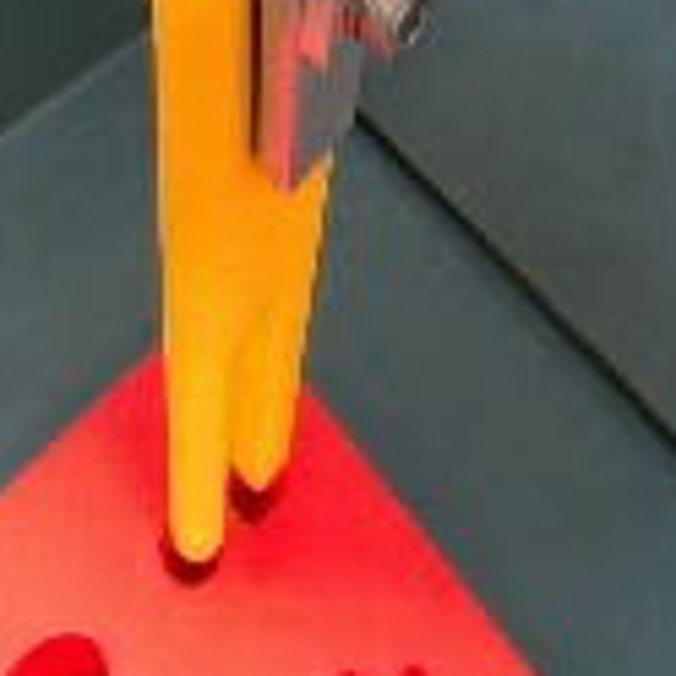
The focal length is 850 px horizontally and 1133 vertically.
Would you say the point at <509, 35> or the point near <226, 204> is farther from the camera?
The point at <509, 35>.
From the camera's point of view, which is nearer: the point at <596, 149> or the point at <100, 547>?
The point at <100, 547>.
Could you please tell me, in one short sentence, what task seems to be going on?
A pronged piece seems to be being lined up with, or put into, holes in a board.
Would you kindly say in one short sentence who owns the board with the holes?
I'm sorry, but the photo can't tell me who owns it.
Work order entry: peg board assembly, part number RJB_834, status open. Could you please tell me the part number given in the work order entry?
RJB_834
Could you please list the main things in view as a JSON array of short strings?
["yellow-orange two-pronged piece", "red board with holes", "grey gripper part", "round metallic part", "dark grey surface"]
how far away is the point at <406, 346> from the camera in this shot
In cm, please. Round it. Spell it out.
Thirty-six centimetres.
Camera distance of the point at <624, 378> (cm)? Round it. Spell it out.
Thirty-six centimetres.
